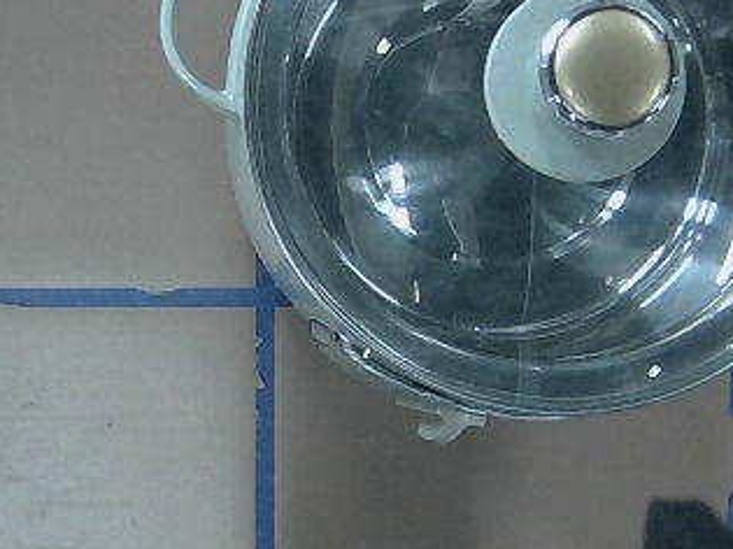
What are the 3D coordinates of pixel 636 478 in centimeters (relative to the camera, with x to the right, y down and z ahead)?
(13.4, 10.2, 56.6)

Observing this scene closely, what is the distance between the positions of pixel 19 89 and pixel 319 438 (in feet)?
0.75

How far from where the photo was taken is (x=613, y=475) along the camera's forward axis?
0.56m

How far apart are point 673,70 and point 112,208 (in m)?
0.28

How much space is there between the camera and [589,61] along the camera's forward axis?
357mm

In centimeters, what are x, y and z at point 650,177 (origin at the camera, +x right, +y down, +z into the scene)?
(12.2, -4.2, 48.9)

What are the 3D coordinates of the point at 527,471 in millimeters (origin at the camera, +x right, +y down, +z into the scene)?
(79, 98, 559)

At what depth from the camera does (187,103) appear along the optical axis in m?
0.53

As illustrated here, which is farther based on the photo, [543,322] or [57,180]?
[57,180]

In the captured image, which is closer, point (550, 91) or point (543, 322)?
point (550, 91)

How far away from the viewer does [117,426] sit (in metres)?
0.53

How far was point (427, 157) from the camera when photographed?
474mm

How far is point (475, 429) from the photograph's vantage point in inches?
21.84

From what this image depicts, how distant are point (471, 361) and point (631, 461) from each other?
0.604 ft

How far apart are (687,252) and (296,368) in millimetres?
191

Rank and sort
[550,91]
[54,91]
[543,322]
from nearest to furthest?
1. [550,91]
2. [543,322]
3. [54,91]

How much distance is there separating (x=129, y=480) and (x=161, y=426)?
31 millimetres

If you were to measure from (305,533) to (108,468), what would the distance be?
0.341 ft

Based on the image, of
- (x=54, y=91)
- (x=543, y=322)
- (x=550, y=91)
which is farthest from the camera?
(x=54, y=91)

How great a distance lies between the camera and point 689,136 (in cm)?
48.0

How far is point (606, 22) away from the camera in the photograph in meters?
0.36

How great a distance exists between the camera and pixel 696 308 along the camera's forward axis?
444mm

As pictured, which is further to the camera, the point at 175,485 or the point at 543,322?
the point at 175,485
